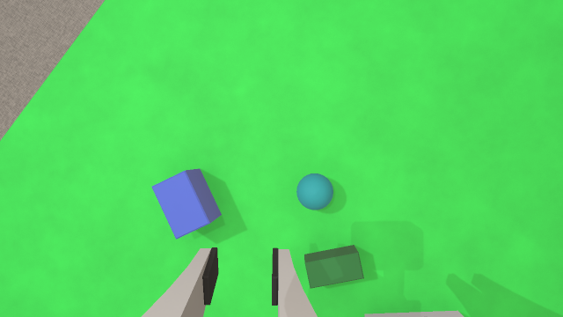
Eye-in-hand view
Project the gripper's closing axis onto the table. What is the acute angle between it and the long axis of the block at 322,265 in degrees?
13 deg
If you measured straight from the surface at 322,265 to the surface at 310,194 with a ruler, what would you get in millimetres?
77 mm
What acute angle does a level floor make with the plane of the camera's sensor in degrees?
3 deg
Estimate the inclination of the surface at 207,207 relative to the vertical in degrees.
1 deg
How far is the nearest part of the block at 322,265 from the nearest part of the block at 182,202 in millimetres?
106 mm
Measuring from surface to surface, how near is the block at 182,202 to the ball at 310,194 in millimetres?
91 mm
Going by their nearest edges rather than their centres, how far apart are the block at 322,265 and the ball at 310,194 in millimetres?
50 mm
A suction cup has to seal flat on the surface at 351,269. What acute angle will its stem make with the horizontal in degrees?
90 deg
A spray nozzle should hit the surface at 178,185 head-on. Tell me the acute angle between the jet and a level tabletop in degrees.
90 deg
